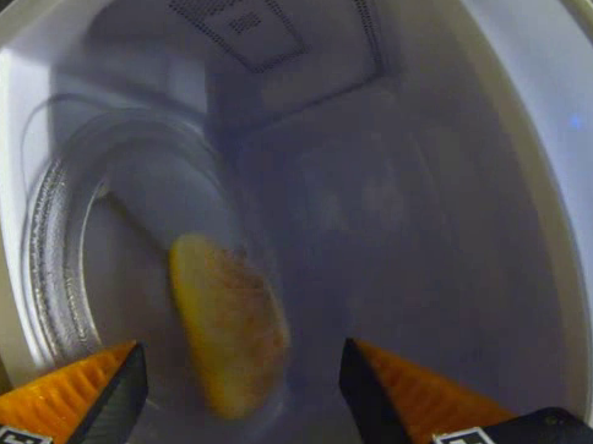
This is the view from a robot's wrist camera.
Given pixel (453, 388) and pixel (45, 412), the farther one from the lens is pixel (453, 388).
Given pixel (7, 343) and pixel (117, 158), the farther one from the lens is pixel (117, 158).
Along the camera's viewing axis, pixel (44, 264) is 5 inches out.
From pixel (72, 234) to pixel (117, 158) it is 2 inches.
